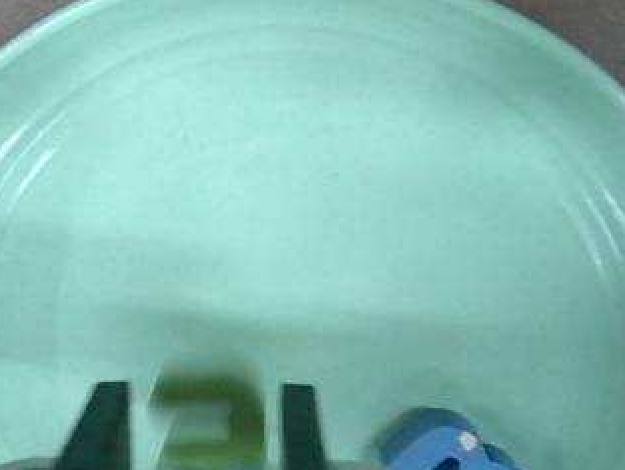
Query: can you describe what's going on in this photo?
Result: a big mint green plate fills most of the view, on a brownish surface. near the bottom, a blurry olive green piece shows between two dark gripper fingers, and a blue piece with a rounded, bumpy edge is partly visible to the right.
Query: What's the depth to the small green letter at (204, 423)? Answer in centimeters.
Result: 19.7 cm
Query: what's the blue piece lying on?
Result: it looks like it's on a mint green plate.
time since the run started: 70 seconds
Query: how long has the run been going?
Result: 70 seconds
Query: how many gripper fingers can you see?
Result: there are two gripper fingers.
Query: If I'm looking through this camera, how far away is the point at (458, 465)? Answer in centimeters.
Result: 19.8 cm
Query: Point (232, 151) is how far from the camera? Answer in centimeters.
Result: 17.8 cm
